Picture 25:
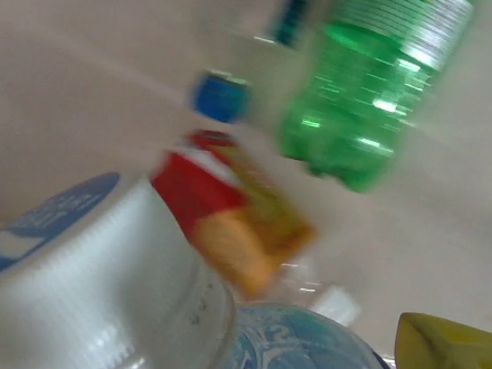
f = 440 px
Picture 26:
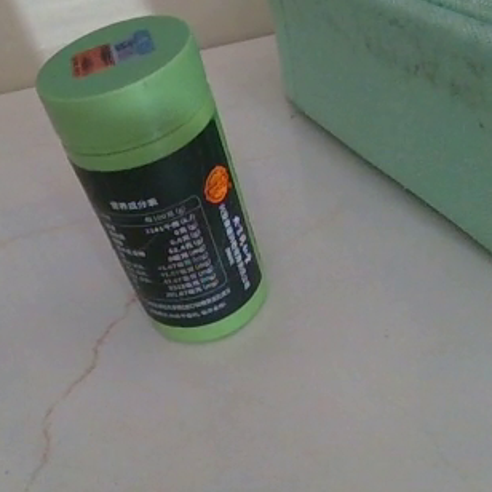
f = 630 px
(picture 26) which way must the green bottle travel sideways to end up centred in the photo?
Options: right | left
right
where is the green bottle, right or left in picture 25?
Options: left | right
right
